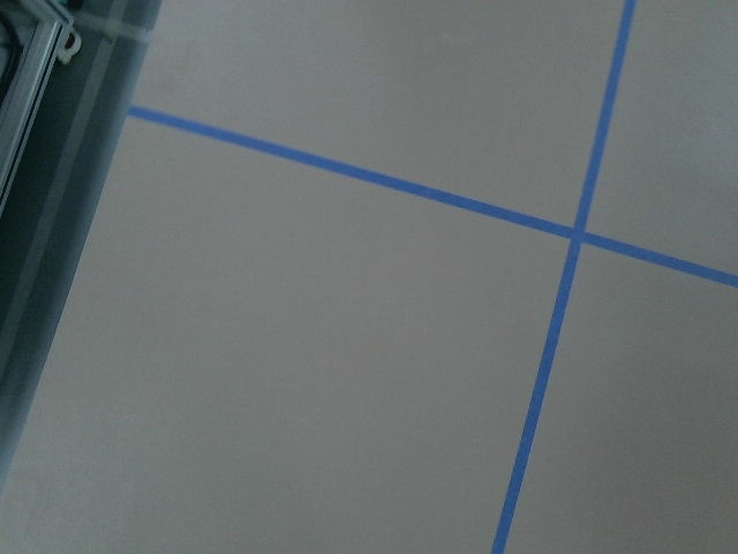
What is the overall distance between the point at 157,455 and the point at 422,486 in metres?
0.21

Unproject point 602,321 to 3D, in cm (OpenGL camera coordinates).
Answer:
(19.4, -3.5, -44.6)

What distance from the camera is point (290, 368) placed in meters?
0.43

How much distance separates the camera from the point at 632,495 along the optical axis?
0.44 m

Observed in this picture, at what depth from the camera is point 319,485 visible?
1.419ft

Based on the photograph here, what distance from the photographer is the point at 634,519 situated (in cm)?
44.3

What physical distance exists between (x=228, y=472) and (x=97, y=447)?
0.11 m

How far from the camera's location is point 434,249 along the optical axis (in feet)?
1.44

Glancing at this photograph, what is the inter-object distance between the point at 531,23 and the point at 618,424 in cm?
34.1

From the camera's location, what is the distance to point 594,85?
0.45 meters

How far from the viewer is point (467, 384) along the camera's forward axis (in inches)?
17.29

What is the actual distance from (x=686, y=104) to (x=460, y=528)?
401mm

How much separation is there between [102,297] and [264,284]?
5.07 inches

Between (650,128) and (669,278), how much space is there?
0.13m

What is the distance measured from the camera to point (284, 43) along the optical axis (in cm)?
43.6

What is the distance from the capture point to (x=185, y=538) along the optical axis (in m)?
0.43

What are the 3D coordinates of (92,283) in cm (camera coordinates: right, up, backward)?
(-22.0, -0.3, -42.6)

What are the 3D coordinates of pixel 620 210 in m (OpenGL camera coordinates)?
(0.210, 0.057, -0.447)
